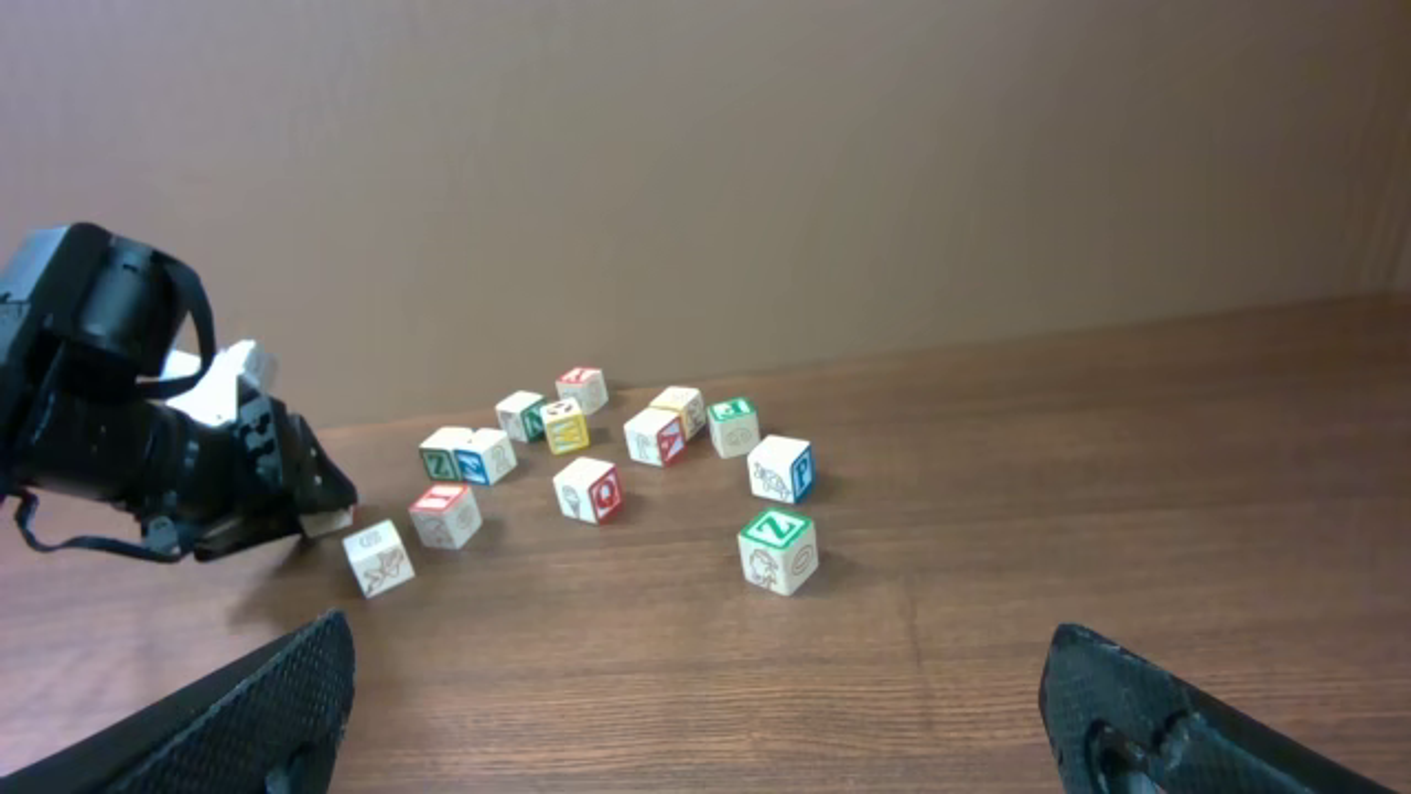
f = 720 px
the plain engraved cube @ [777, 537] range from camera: 372mm
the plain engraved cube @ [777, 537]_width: 39mm
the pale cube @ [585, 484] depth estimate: 456mm
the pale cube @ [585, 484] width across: 41mm
